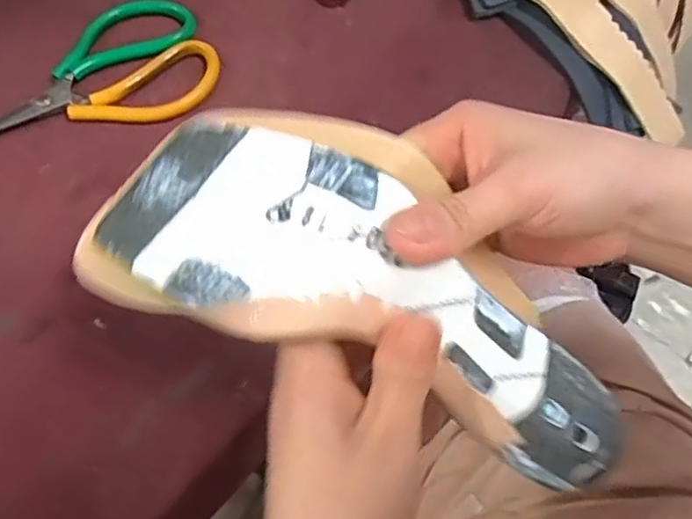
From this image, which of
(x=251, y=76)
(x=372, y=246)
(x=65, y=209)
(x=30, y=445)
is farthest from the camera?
(x=251, y=76)

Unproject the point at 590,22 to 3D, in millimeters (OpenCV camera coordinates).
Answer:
(177, -172, 483)

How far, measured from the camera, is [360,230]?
242mm

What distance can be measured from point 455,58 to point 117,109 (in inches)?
9.86

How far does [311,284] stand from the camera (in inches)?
9.20

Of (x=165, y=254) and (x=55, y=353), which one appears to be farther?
(x=55, y=353)

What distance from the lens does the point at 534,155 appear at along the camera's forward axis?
9.79 inches

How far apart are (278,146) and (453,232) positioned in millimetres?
80

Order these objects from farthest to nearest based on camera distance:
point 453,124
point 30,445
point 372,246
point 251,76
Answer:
point 251,76 > point 30,445 > point 453,124 > point 372,246

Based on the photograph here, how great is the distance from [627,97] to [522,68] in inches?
3.11

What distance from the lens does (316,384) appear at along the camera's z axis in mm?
239

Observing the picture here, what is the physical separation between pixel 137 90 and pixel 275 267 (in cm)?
27.6

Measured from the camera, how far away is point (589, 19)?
1.586 ft

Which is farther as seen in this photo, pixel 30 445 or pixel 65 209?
pixel 65 209

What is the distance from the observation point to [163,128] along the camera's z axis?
1.460ft

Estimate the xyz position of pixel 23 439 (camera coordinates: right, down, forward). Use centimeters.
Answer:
(-18.1, 10.1, 35.4)

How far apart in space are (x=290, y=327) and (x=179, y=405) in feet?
0.576

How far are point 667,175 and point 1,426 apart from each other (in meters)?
0.356

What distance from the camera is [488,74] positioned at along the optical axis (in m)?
0.491

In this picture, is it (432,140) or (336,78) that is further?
(336,78)

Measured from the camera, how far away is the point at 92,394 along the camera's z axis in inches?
14.55

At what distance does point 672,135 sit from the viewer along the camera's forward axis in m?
0.508

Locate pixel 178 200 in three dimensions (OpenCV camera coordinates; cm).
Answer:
(-6.8, -2.4, 25.9)
